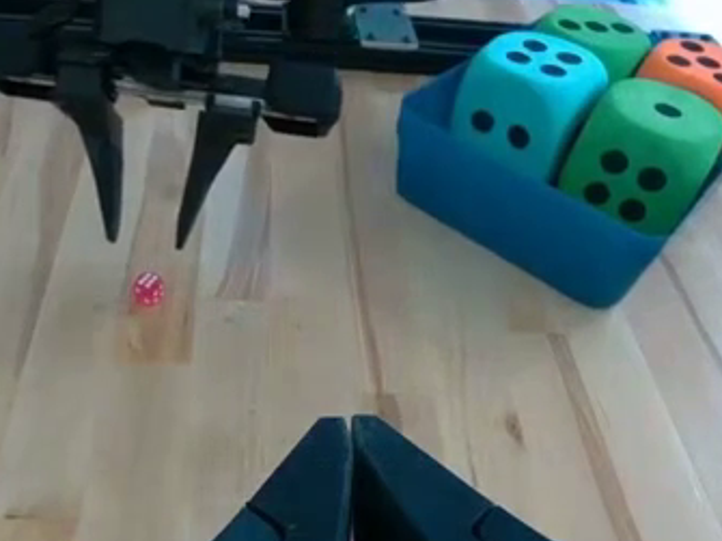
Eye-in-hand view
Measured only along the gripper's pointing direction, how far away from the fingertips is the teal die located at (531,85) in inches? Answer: approximately 14.9 inches
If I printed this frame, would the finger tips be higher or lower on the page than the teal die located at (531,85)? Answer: lower
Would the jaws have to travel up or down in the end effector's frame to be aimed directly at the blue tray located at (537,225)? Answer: down
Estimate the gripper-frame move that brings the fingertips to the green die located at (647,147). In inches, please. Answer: 8.0 inches to the right, 0.6 inches up and 13.6 inches forward
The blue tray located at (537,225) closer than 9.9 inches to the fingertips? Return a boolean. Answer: false
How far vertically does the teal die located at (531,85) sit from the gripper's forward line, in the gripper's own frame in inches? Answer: 1.9 inches up
